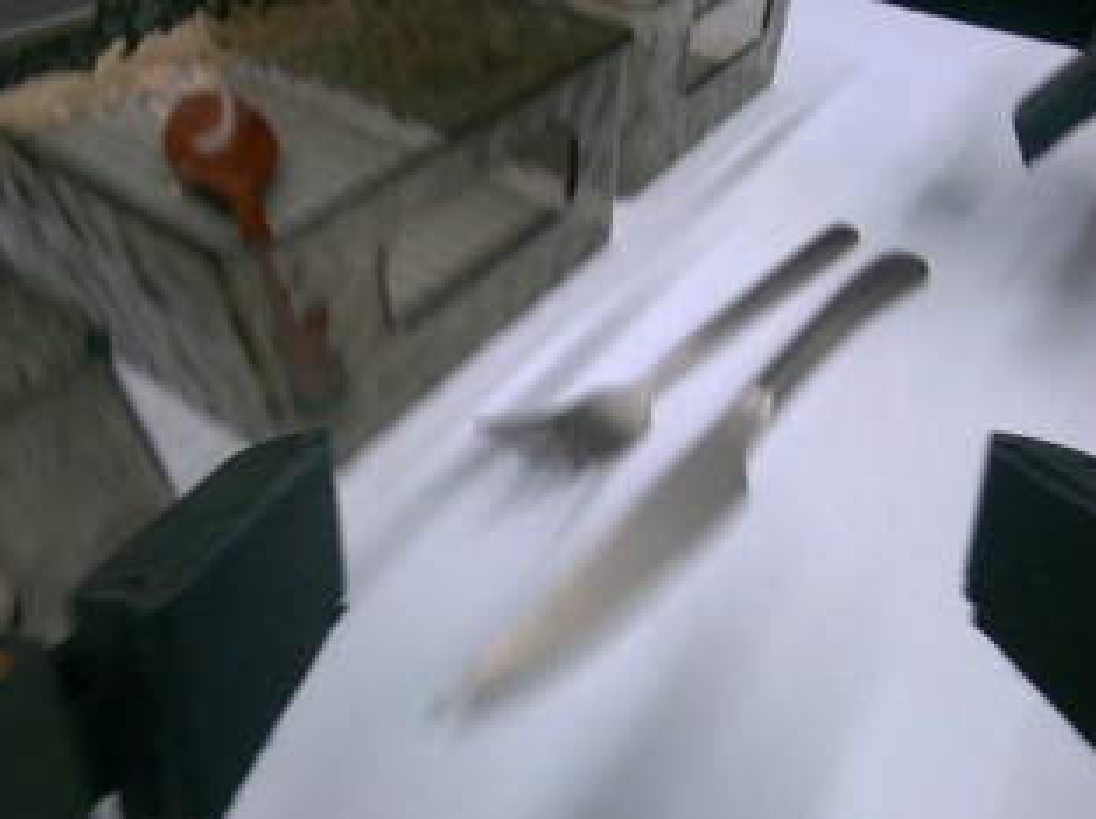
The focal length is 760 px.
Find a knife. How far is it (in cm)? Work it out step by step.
Location: (698, 491)
Edges: (671, 470), (719, 517)
Apparent size = sqrt((719 - 671)^2 + (517 - 470)^2) = 67 px
Actual size ≈ 1.8 cm
Depth = focal length * actual size / apparent size = 760 * 1.8 / 67 = 20.4 cm
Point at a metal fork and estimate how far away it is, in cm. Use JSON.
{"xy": [576, 435], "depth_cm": 22.1}
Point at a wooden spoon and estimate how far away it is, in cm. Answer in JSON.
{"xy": [218, 141], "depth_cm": 28.7}
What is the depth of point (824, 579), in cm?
19.8
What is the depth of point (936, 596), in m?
0.196
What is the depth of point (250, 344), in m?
0.174
